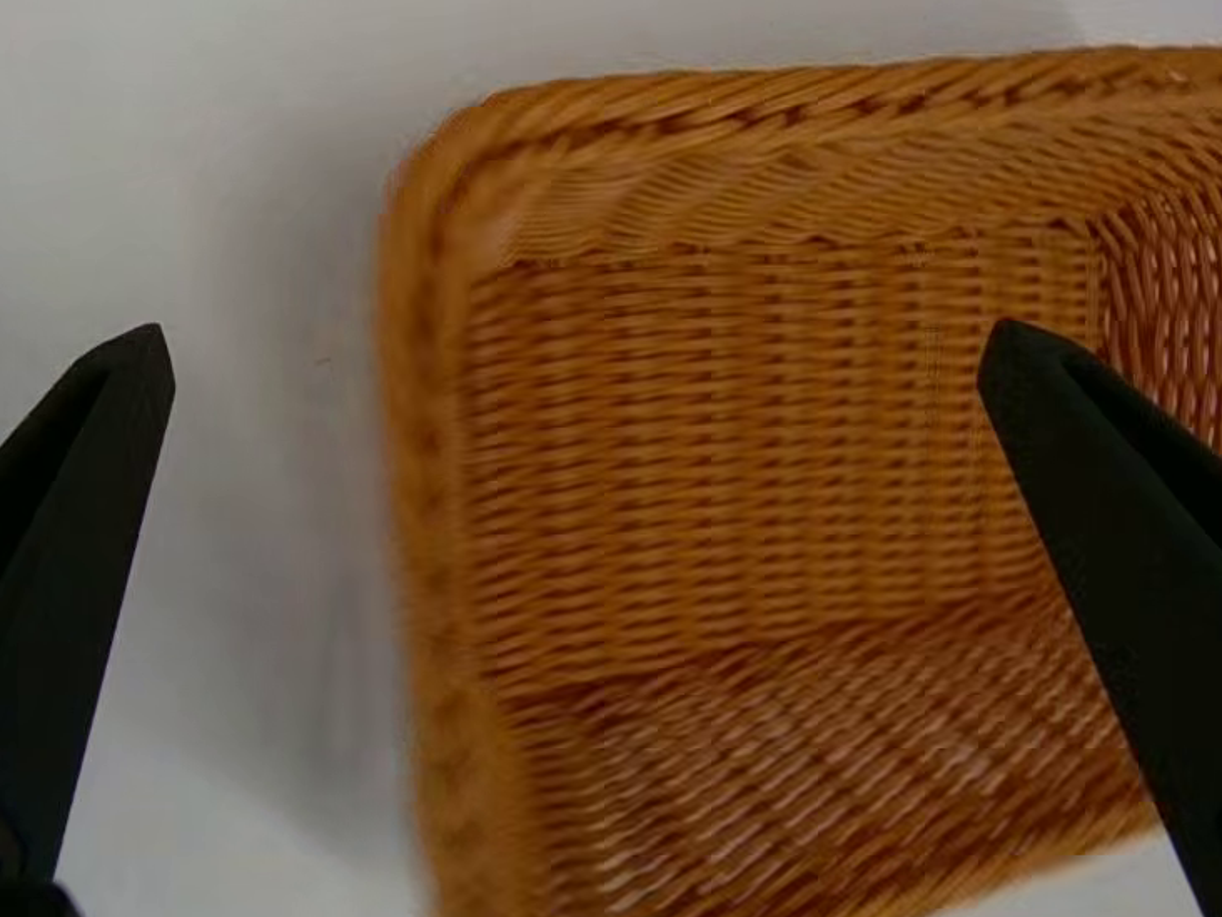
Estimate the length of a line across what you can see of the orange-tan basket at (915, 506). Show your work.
Real size ≈ 20.4 cm
Opposite edges: (906, 64), (955, 906)
Size in the image = √((955 - 906)² + (906 - 64)²) = 843 px
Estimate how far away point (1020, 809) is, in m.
0.28
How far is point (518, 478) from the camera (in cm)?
27.9
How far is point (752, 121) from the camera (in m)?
0.22
